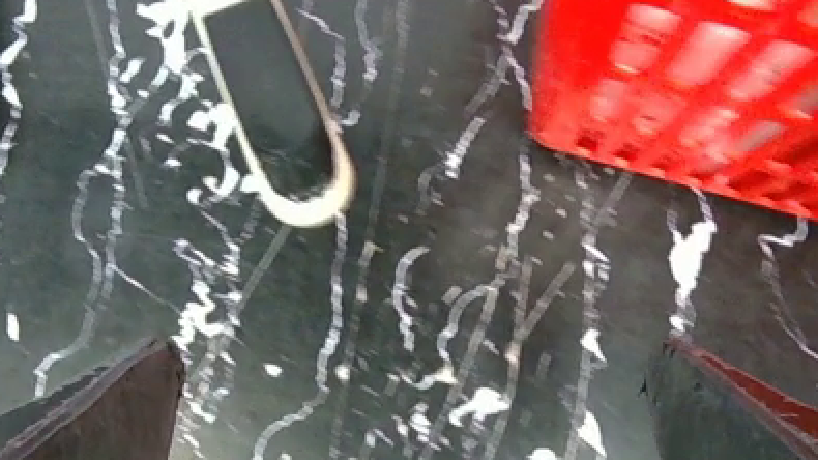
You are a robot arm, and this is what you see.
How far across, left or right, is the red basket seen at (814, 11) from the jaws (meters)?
0.076 to the right

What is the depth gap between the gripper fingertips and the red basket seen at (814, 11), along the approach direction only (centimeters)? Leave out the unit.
5.2

